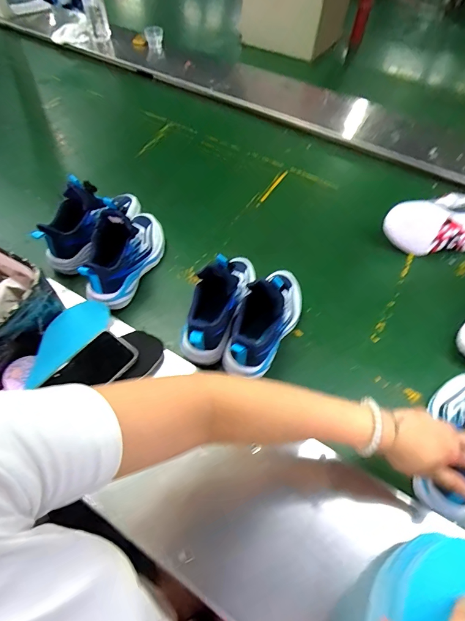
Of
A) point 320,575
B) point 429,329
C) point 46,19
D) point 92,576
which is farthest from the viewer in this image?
point 46,19

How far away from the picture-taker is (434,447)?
0.41m

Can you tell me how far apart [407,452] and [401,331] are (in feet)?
1.06

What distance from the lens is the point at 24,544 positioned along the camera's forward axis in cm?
20.2

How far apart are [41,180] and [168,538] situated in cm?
100.7

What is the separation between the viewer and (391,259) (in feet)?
2.58

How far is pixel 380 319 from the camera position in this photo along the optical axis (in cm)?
68.5

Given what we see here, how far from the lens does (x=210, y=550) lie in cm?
48.5

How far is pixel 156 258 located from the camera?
73.8cm

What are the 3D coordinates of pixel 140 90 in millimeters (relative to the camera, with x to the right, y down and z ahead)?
(-268, -636, 1095)

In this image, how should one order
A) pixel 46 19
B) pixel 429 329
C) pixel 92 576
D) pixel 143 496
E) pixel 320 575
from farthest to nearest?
pixel 46 19 → pixel 429 329 → pixel 143 496 → pixel 320 575 → pixel 92 576

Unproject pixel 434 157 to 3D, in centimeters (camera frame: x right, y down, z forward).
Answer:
(52.4, -39.3, 95.9)

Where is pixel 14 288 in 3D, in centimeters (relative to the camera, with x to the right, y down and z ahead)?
(-33.1, -3.3, 55.7)

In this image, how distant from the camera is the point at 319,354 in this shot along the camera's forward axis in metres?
0.64

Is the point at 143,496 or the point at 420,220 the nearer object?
the point at 143,496

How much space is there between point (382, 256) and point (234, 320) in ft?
1.34

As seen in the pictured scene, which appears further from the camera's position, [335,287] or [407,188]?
[407,188]

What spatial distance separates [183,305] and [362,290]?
1.172ft

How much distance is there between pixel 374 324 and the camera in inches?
26.71

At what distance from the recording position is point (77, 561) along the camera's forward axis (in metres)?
0.23

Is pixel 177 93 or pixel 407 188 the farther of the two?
pixel 177 93

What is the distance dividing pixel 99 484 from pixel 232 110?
1.08m
